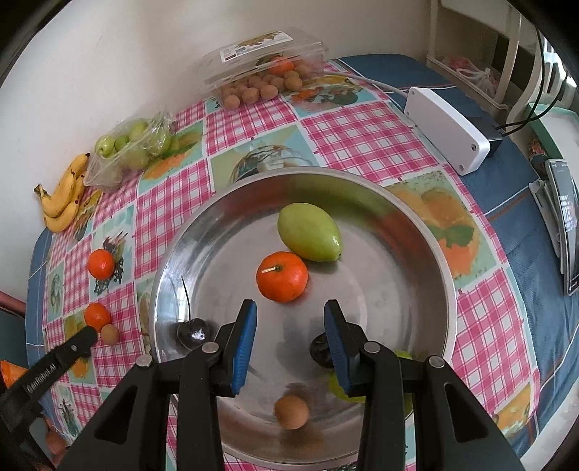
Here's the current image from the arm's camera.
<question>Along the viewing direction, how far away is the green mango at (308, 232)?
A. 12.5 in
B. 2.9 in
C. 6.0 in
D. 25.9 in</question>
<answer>C</answer>
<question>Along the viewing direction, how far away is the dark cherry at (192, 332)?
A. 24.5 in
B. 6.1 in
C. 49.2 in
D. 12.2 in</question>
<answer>B</answer>
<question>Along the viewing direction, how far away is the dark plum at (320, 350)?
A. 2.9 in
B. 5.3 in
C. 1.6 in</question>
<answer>B</answer>
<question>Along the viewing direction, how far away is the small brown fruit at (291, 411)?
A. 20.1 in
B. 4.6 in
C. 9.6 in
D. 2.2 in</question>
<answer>B</answer>
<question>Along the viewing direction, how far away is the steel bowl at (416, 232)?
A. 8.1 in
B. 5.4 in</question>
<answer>B</answer>
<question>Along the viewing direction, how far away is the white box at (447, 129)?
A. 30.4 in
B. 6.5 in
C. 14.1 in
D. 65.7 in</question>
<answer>B</answer>
